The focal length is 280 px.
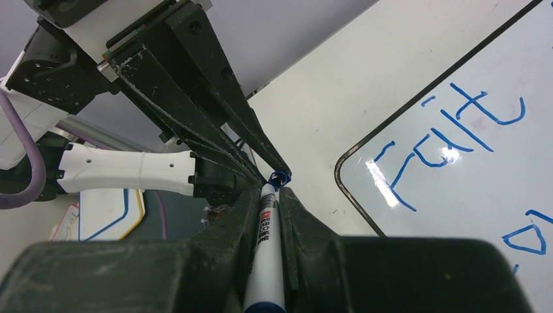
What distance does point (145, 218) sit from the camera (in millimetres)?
736

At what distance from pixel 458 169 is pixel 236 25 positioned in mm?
523

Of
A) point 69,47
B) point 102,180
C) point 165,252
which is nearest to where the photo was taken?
point 165,252

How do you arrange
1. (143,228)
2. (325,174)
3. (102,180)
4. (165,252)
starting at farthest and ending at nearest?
(143,228), (325,174), (102,180), (165,252)

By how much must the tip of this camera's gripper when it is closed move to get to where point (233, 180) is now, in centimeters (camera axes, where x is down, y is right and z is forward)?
(2.4, -6.8, 34.5)

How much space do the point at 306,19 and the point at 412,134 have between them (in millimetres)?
477

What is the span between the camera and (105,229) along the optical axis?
0.795 metres

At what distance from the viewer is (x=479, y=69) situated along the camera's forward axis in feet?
0.883

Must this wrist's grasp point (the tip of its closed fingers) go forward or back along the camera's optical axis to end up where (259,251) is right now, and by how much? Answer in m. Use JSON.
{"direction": "back", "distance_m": 0.062}

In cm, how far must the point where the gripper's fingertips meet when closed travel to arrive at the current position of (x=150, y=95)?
8.9

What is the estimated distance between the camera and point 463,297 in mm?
29

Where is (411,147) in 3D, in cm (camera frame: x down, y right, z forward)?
(-0.9, 13.8, 28.3)

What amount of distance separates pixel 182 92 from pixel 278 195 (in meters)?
0.085

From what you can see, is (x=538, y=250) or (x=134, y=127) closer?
(x=538, y=250)

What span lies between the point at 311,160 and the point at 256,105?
0.227 metres

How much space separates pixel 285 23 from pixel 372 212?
1.671 ft

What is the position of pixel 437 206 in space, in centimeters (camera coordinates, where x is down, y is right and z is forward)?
(5.0, 16.2, 27.8)

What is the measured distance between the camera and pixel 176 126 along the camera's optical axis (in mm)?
197

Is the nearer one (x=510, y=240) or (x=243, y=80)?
(x=510, y=240)

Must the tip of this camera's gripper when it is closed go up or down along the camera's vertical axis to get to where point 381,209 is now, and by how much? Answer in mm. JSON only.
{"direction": "down", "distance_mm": 37}

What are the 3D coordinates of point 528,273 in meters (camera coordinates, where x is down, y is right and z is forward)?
(0.109, 0.237, 0.261)

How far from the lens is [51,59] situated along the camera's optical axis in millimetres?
235

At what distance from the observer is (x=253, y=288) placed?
7.0cm

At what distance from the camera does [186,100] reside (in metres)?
0.174

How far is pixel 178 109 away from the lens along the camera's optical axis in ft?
0.569

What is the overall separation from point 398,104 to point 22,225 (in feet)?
4.365

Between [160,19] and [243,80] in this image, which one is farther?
[243,80]
